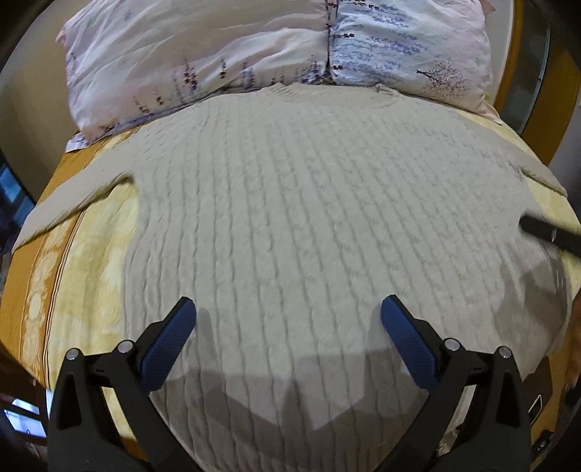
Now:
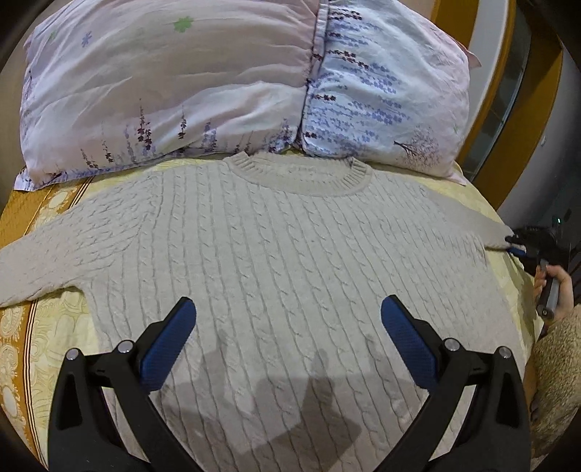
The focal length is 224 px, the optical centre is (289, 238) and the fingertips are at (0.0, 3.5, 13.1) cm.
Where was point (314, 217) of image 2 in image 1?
[343, 122]
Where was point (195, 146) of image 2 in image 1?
[235, 84]
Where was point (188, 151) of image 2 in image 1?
[230, 90]
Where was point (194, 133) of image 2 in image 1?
[233, 72]
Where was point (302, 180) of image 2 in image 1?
[332, 98]
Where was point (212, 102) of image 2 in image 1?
[246, 47]
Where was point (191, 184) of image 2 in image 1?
[232, 110]
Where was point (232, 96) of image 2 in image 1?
[263, 40]
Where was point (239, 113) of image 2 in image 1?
[271, 52]
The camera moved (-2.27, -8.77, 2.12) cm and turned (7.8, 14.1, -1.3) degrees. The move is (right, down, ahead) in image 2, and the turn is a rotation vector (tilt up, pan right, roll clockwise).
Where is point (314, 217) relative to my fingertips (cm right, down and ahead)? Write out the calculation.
Same point in image 1: (343, 122)
Lens distortion: too large to triangulate
Depth ≈ 24.5 cm
Right of the camera = (x − centre x) × depth / focal length = (314 − 289) × 24.5 / 224 = 2.7 cm
Down from the camera = (y − centre y) × depth / focal length = (217 − 238) × 24.5 / 224 = -2.3 cm
Offset = (right, down, depth) − fingertips = (2.7, -2.3, 24.5) − (0.0, 3.5, 13.1) = (2.7, -5.8, 11.4) cm
Would closing now pinch that exact spot? no
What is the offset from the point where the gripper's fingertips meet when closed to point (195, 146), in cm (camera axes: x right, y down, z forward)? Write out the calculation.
Same point in image 1: (235, 84)
Lens distortion: too large to triangulate
Depth ≈ 28.0 cm
Right of the camera ≈ -13.5 cm
Down from the camera ≈ -13.1 cm
Offset = (right, down, depth) − fingertips = (-13.5, -13.1, 28.0) − (0.0, 3.5, 13.1) = (-13.5, -16.6, 14.9) cm
Would closing now pinch that exact spot? no
